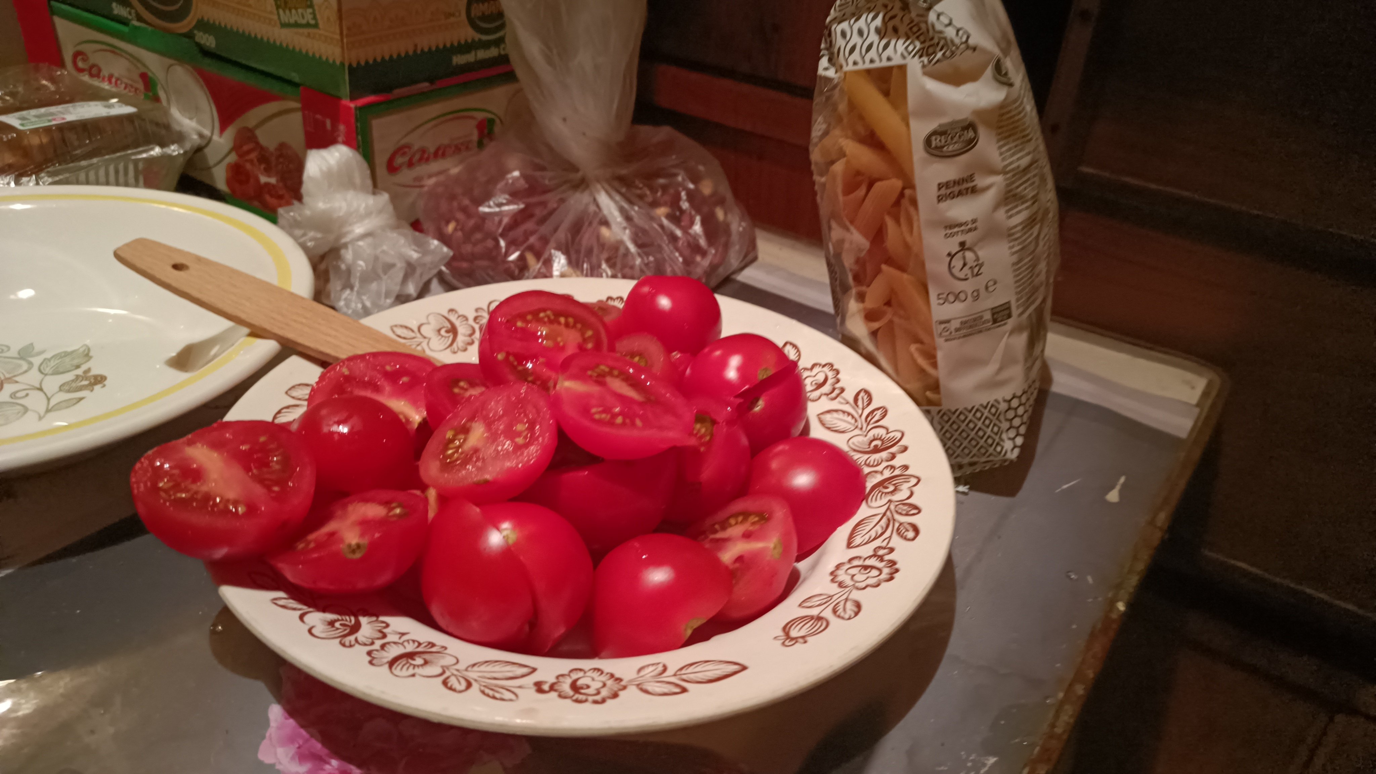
> I'm curious how wide the halved cherry tomato located at (226, 489) is. I need it in mm. A rough figure will do. Answer in JSON.
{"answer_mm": 38}
> How far would I have to move to get from the halved cherry tomato located at (226, 489) to the penne rigate pasta located at (879, 225) in a straight line (mm)? A rough figure will do. Answer in JSON.
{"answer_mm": 242}
> How do the plate of tomatoes located at (566, 508) and the penne rigate pasta located at (879, 225) compare, which is closer to the camera? Answer in JSON.
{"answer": "plate of tomatoes"}
> How long is the white plate with brown floral pattern located at (658, 681), measured along its longest visible side (mm)? A rough figure will do. Answer in JSON.
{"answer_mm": 201}
> How far from the camera would you say the halved cherry tomato located at (226, 489) is (mm)? A rough figure will do. Answer in JSON.
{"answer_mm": 284}
